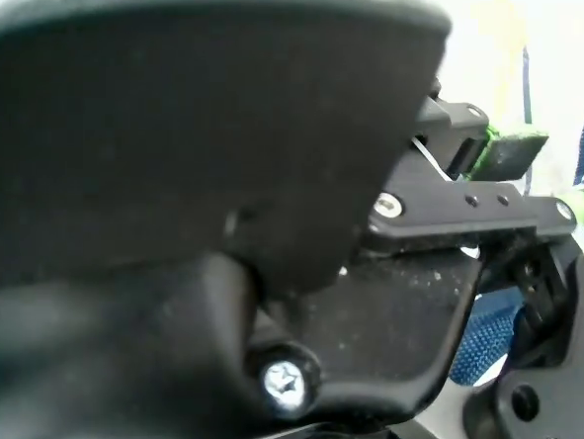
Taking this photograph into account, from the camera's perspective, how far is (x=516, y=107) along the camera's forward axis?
0.28 meters

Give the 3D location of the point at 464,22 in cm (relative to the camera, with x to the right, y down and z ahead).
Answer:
(16.7, -19.3, 28.0)

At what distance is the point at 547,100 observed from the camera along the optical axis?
0.27 meters

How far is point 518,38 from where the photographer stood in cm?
26.6

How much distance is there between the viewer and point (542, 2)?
9.74 inches

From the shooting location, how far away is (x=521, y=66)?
27.2cm

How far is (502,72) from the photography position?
0.919ft

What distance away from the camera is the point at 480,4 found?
0.887ft

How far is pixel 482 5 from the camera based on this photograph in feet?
0.89

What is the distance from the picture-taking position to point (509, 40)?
0.27 meters
